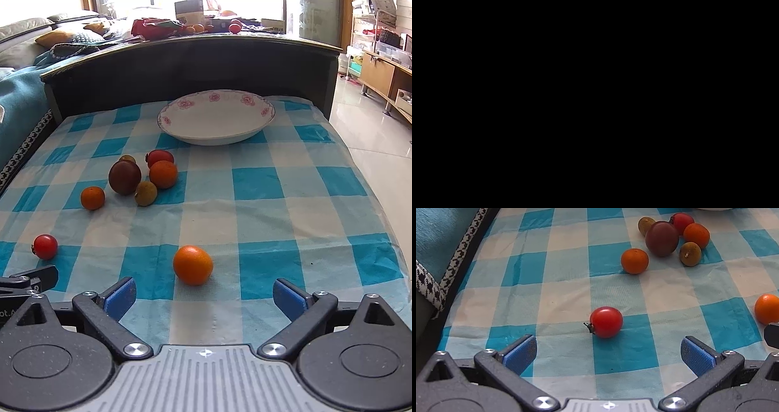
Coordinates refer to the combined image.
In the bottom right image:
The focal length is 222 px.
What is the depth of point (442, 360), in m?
0.071
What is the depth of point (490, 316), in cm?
21.6
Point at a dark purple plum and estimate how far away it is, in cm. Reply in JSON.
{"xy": [661, 238], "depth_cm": 23.9}
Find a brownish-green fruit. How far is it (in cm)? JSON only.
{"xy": [690, 254], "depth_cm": 23.6}
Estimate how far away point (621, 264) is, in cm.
23.9
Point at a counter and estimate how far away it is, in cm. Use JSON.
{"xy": [571, 246], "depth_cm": 28.3}
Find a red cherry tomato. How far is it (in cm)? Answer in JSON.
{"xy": [606, 321], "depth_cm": 18.4}
